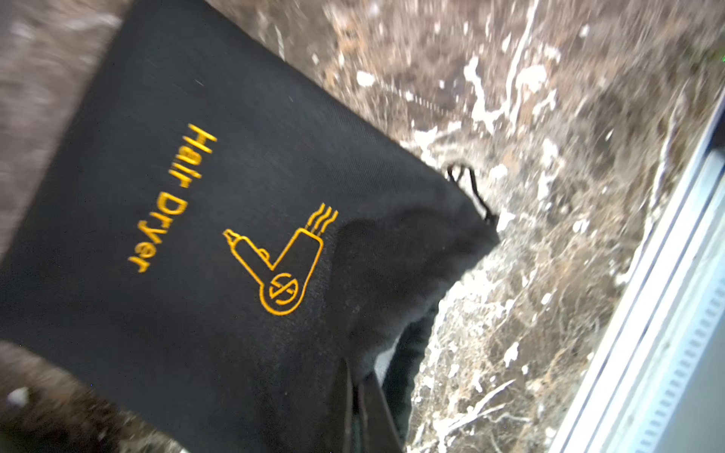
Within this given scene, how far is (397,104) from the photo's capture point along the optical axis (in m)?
0.177

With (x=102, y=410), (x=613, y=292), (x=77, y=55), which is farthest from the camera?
(x=613, y=292)

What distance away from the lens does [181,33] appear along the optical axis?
14.1 centimetres

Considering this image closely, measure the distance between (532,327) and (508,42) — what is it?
22.0 cm

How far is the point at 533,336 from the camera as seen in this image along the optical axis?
22.6 centimetres

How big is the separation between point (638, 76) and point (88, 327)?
440 millimetres

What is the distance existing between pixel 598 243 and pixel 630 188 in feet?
0.176

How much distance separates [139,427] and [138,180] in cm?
15.4

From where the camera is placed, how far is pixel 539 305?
0.223m

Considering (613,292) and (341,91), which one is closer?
(341,91)

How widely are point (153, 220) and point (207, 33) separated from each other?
0.105 metres

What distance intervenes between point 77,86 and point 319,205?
14.7cm

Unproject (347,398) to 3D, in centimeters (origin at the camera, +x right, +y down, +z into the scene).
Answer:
(-0.2, 4.3, 6.7)

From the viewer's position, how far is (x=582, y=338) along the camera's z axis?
9.37 inches

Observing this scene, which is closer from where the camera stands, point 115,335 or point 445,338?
point 115,335

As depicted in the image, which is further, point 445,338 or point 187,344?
point 445,338

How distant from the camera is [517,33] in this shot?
0.189 meters

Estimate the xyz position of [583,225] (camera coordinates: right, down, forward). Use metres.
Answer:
(0.202, 0.000, 0.223)

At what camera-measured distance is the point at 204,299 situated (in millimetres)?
158

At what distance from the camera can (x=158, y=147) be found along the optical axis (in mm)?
146

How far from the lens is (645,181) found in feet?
0.755

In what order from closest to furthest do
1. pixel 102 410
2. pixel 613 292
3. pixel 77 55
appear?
pixel 77 55, pixel 102 410, pixel 613 292

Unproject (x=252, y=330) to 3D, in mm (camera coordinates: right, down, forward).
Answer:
(-65, 63, 164)
